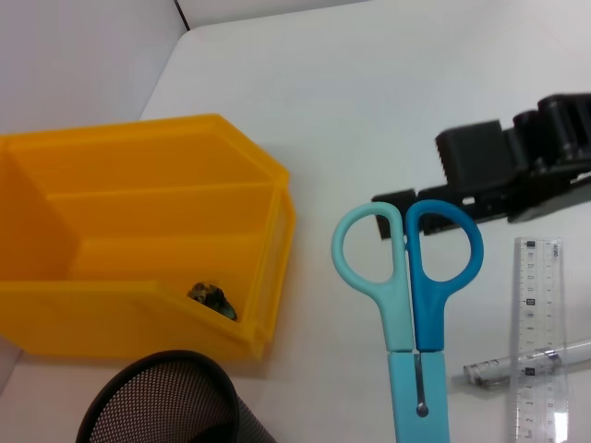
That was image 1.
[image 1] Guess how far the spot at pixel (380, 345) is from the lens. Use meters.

Close to 0.376 m.

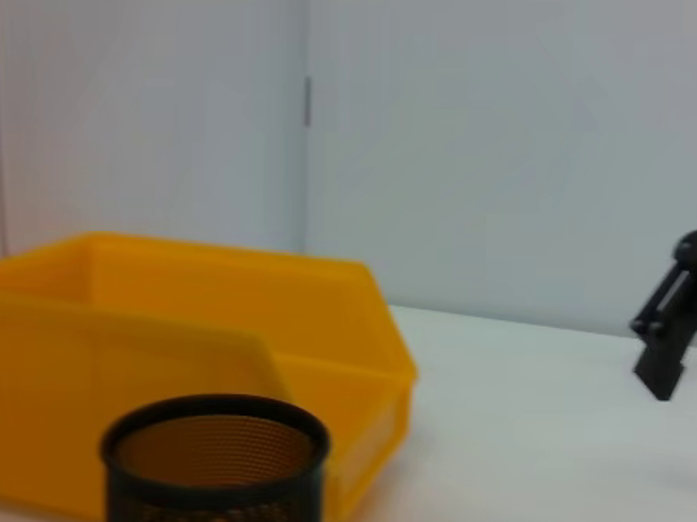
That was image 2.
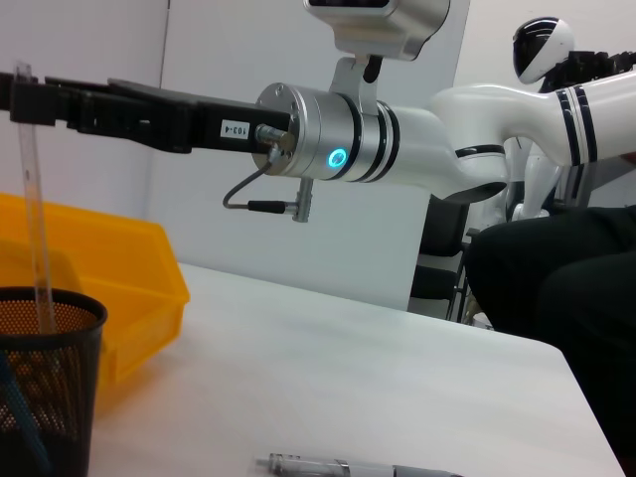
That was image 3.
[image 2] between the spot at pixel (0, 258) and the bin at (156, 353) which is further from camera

The spot at pixel (0, 258).

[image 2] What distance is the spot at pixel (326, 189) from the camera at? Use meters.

It's about 0.886 m away.

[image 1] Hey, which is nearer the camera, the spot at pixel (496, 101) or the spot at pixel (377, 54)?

The spot at pixel (496, 101), I think.

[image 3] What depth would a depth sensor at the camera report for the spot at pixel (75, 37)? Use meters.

Roughly 0.665 m from the viewpoint.

